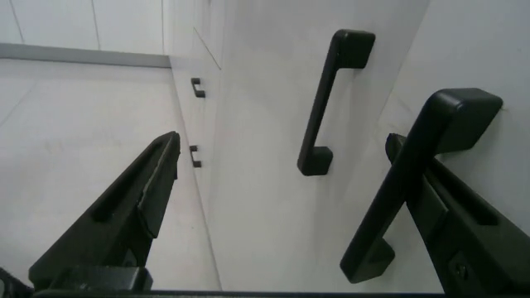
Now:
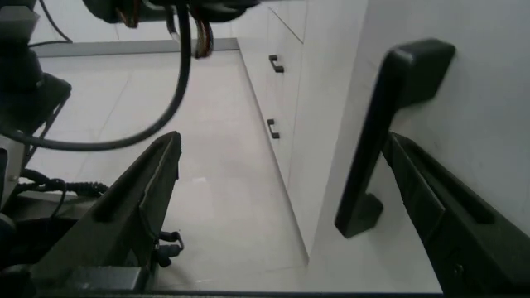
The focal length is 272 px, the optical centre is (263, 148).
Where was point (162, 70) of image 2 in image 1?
[81, 82]
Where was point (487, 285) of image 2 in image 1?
on the gripper
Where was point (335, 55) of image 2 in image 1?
[245, 87]
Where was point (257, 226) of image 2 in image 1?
[170, 267]
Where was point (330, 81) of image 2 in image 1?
[241, 114]
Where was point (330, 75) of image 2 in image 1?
[240, 107]
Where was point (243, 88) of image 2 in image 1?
[171, 109]
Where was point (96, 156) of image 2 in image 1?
out of view
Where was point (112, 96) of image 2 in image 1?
[5, 109]
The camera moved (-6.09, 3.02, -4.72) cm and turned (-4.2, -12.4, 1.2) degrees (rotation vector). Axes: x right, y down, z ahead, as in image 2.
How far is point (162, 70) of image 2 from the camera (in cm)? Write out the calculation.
In image 1: (81, 82)
Lens distortion: small
With the camera's turn undone = (81, 82) rotated by (4.2, 12.4, -1.2) degrees = (153, 72)
Parallax in x = 153 - 162 = -9 px, too small to triangulate
Estimated depth ≈ 178.3 cm
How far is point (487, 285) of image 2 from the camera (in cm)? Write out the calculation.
In image 1: it moves with the camera, so can't triangulate
Estimated depth ≈ 6.9 cm
